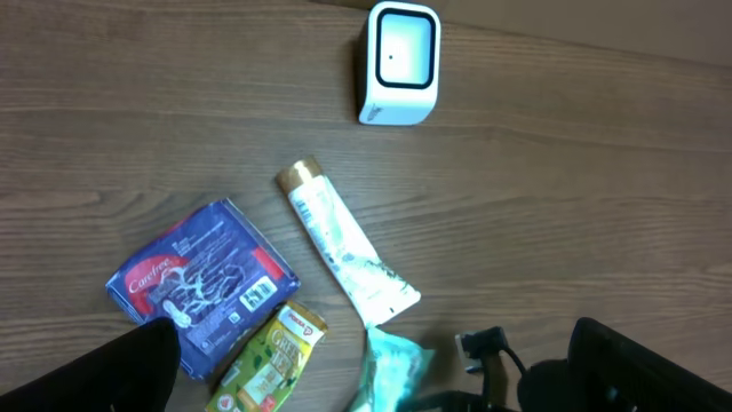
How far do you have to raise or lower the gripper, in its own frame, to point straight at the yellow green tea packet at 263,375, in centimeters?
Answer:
23.6 cm down
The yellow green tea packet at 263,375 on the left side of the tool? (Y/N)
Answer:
Y
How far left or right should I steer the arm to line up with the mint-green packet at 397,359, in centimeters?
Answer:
3.5 cm right
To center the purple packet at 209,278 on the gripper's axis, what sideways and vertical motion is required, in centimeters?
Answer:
14.8 cm left and 14.1 cm down
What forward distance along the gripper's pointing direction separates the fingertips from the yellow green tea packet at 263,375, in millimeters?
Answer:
182 mm
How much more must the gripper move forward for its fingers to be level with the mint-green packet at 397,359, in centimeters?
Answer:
24.0 cm
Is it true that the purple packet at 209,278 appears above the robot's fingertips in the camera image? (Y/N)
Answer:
Y
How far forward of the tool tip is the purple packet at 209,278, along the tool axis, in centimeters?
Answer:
21.2 cm
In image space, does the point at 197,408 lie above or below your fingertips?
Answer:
below
